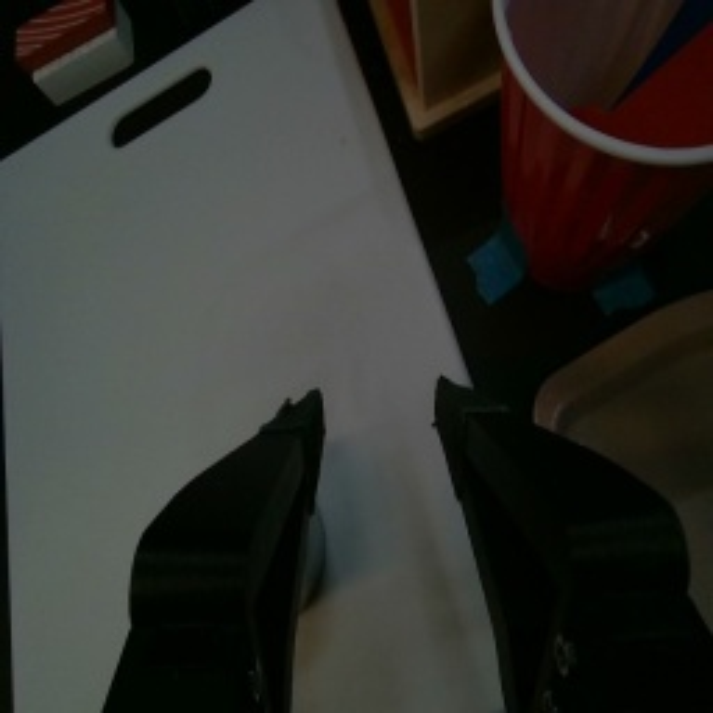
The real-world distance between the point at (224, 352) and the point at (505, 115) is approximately 17cm.
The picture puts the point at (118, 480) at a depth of 25cm.
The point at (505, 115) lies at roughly 16cm from the camera.
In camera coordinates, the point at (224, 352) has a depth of 25cm.
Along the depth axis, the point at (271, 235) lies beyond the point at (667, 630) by 20cm.
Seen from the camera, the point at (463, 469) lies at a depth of 12cm.
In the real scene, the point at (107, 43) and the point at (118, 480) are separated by 24cm, point to point.
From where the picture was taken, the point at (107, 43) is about 31cm away.
